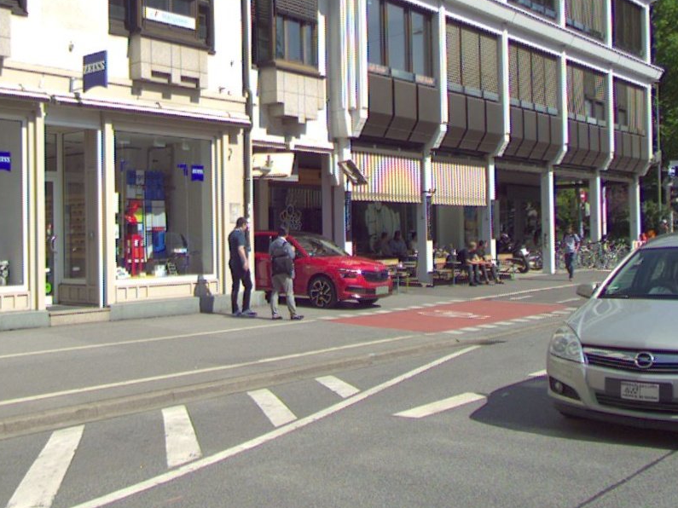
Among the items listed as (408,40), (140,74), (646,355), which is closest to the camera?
(646,355)

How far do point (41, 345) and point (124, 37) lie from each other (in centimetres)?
617

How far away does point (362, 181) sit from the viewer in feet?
67.2

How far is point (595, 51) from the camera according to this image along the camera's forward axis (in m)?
33.3

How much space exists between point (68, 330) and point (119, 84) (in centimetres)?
445

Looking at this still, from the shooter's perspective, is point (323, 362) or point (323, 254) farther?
point (323, 254)

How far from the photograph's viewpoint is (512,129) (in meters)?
27.3

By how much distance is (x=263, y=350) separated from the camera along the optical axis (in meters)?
11.3

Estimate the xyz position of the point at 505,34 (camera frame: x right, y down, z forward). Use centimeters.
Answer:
(491, -645, 2718)

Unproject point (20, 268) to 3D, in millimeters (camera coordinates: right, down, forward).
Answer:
(-5171, 248, 13151)

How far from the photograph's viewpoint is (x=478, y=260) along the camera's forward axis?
24.9m

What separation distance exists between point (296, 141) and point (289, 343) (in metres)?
8.37

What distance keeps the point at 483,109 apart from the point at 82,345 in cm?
1736

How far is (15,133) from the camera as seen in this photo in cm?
1314

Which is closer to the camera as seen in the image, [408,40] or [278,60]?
[278,60]

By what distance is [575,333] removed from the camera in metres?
7.20

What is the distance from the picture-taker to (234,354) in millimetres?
10957

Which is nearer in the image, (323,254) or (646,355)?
(646,355)

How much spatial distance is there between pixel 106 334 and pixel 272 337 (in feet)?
8.13

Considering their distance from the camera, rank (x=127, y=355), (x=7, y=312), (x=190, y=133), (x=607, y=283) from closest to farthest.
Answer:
1. (x=607, y=283)
2. (x=127, y=355)
3. (x=7, y=312)
4. (x=190, y=133)

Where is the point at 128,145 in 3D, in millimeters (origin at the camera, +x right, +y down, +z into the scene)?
(-4717, -2358, 18609)

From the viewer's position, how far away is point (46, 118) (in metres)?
13.3

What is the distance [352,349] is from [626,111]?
28.0m
